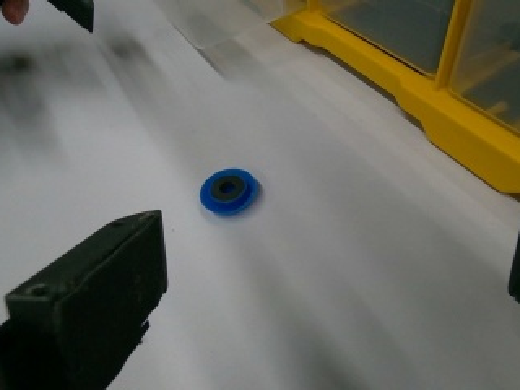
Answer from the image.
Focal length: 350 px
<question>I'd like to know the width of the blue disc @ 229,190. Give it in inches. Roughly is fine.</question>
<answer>1 inch</answer>
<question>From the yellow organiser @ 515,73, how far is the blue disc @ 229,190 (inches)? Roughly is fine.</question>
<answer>6 inches</answer>
